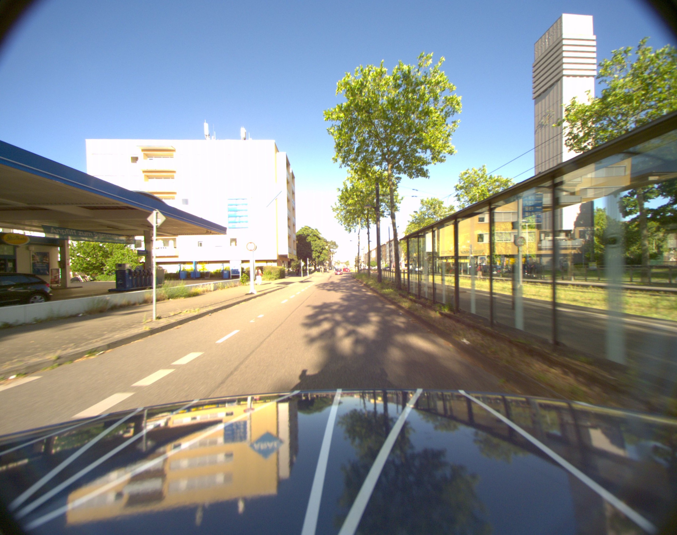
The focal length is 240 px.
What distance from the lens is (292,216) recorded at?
4157cm

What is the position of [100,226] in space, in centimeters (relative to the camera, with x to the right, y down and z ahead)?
(-1644, -297, 1635)

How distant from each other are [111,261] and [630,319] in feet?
138

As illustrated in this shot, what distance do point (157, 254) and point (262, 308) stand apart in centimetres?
3175

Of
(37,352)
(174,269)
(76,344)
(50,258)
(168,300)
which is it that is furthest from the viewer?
(174,269)

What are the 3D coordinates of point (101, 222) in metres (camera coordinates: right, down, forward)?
(-14.82, -2.95, 14.80)

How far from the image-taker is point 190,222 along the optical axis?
16174mm

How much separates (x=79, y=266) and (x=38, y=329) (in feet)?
101

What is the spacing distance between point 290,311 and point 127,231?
60.5ft

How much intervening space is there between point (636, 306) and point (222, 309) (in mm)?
14468

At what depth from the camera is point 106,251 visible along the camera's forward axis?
96.1ft

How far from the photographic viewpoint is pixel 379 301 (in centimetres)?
1103

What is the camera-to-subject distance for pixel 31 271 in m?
16.9

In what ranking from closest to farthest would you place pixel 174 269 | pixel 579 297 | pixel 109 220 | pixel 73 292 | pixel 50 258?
pixel 579 297
pixel 109 220
pixel 73 292
pixel 50 258
pixel 174 269

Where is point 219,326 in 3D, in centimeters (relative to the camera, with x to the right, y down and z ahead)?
(-365, 172, 719)

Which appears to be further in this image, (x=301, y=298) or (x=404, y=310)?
(x=301, y=298)

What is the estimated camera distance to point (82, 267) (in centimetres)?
2852

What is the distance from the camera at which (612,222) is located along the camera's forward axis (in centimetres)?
245

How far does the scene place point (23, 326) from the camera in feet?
21.2

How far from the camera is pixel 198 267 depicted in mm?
35307

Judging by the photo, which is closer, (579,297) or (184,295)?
(579,297)

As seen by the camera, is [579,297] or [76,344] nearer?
[76,344]

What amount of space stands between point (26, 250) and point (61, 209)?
831cm
